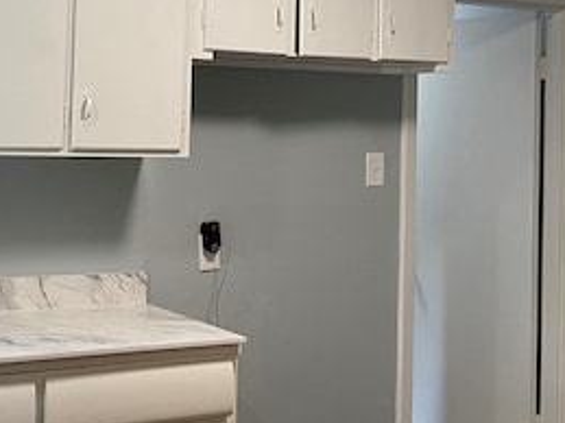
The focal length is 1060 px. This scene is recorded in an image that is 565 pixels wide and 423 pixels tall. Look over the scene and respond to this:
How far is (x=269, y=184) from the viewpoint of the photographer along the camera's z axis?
3.70m

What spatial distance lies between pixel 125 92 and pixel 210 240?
74cm

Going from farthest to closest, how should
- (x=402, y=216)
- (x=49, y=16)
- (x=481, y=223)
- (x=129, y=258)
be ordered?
1. (x=481, y=223)
2. (x=402, y=216)
3. (x=129, y=258)
4. (x=49, y=16)

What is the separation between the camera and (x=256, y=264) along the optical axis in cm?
369

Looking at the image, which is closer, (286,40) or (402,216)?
(286,40)

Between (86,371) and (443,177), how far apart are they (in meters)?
2.71

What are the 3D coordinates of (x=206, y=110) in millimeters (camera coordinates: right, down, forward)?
(-256, -340, 3537)

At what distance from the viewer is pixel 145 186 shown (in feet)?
11.2

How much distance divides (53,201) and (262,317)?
895mm

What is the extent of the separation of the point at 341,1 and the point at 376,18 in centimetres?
14

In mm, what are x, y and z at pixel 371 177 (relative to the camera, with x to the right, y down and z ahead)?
(323, -127, 3939)

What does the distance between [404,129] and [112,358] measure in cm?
166

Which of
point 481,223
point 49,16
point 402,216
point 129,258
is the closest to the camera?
point 49,16

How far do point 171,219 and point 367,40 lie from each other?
868 millimetres

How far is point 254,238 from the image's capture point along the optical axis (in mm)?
3682

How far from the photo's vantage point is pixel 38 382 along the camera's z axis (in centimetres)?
267

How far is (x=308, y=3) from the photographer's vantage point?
132 inches

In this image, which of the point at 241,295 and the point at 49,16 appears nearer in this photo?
the point at 49,16

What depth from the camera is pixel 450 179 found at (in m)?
5.05

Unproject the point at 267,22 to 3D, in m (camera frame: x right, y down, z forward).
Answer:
(-0.05, -0.58, 3.26)

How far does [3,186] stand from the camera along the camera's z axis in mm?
3131

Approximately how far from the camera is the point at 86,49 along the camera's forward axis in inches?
115

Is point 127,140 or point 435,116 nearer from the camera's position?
point 127,140
